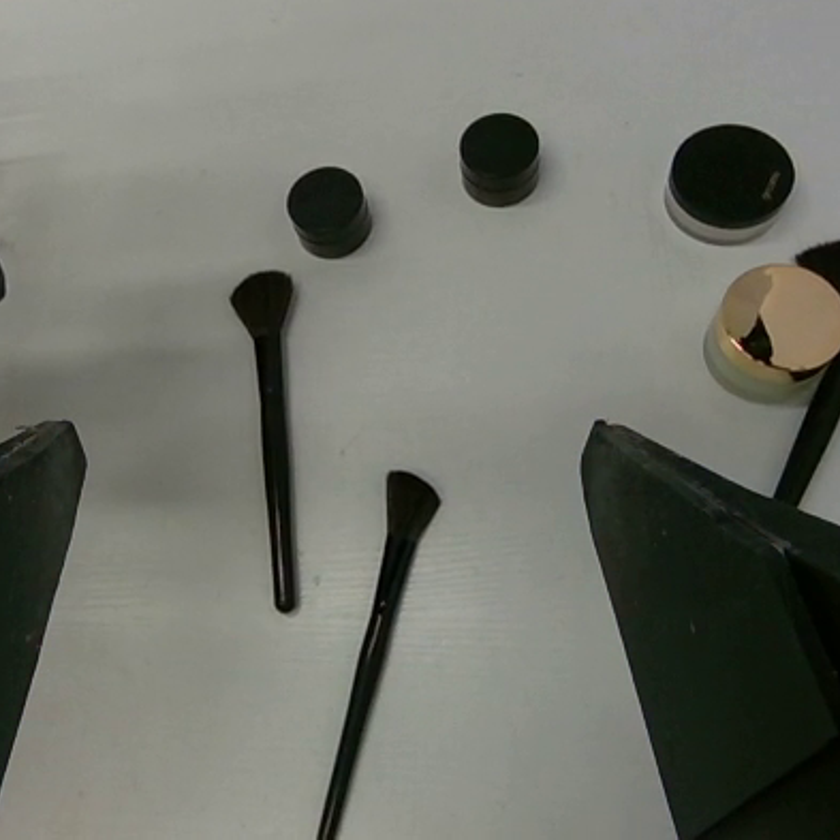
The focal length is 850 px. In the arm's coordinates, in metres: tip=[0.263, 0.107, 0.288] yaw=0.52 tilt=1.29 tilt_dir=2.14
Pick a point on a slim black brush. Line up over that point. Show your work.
Slim black brush: at (263, 296)
Going straight down, the gripper lands at: (448, 614)
Gap right in the image ≈ -0.095 m
Gap up in the image ≈ 0.176 m
Image right, in the arm's axes = (cos(yaw), sin(yaw)) = (cos(0.52), sin(0.52)) = (0.868, 0.497)
Image up, in the arm's axes = (-sin(yaw), cos(yaw)) = (-0.497, 0.868)
Move = gap right × image right + gap up × image up = -0.095 × (0.868, 0.497) + 0.176 × (-0.497, 0.868) = (-0.170, 0.106) m
New position = tip + move = (0.263, 0.107) + (-0.170, 0.106) = (0.093, 0.213) m
Distance to move = √((-0.170)² + 0.106²) = 0.200 m
Lined up already (within 0.02 m)? 0.200 ≥ 0.02, so no
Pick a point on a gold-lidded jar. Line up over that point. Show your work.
Gold-lidded jar: at (783, 321)
Going straight down, the gripper lands at: (448, 614)
Gap right in the image ≈ 0.165 m
Gap up in the image ≈ 0.120 m
Image right, in the arm's axes = (cos(yaw), sin(yaw)) = (cos(0.52), sin(0.52)) = (0.868, 0.497)
Image up, in the arm's axes = (-sin(yaw), cos(yaw)) = (-0.497, 0.868)
Move = gap right × image right + gap up × image up = 0.165 × (0.868, 0.497) + 0.120 × (-0.497, 0.868) = (0.084, 0.186) m
New position = tip + move = (0.263, 0.107) + (0.084, 0.186) = (0.347, 0.293) m
Distance to move = √(0.084² + 0.186²) = 0.204 m
Lined up already (within 0.02 m)? 0.204 ≥ 0.02, so no
